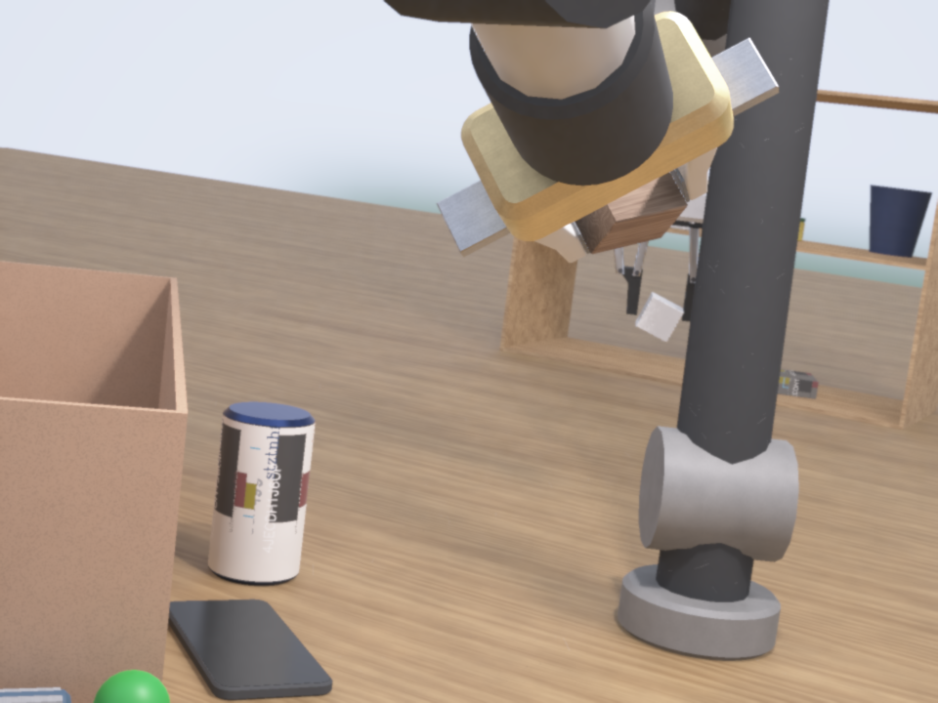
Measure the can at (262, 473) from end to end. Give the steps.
Real span ≈ 13.1 cm
Endpoints: (251, 585), (270, 403)
Apparent span = sqrt((270 - 251)^2 + (585 - 403)^2) = 183 px
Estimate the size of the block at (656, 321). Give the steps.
Real span ≈ 3.3 cm
Endpoints: (650, 333), (668, 300)
Apparent span = sqrt((668 - 650)^2 + (333 - 300)^2) = 38 px
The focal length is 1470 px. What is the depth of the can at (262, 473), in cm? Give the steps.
Distance = focal length * real span / apparent span = 1470 * 13.1 / 183 = 105.2 cm
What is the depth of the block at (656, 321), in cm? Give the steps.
Distance = focal length * real span / apparent span = 1470 * 3.3 / 38 = 127.7 cm
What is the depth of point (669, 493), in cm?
99.9
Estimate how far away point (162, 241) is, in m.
3.401
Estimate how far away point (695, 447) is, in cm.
101.5
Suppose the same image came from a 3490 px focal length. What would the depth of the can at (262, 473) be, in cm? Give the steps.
Distance = focal length * real span / apparent span = 3490 * 13.1 / 183 = 249.8 cm
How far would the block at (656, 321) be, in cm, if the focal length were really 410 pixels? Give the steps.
Distance = focal length * real span / apparent span = 410 * 3.3 / 38 = 35.6 cm
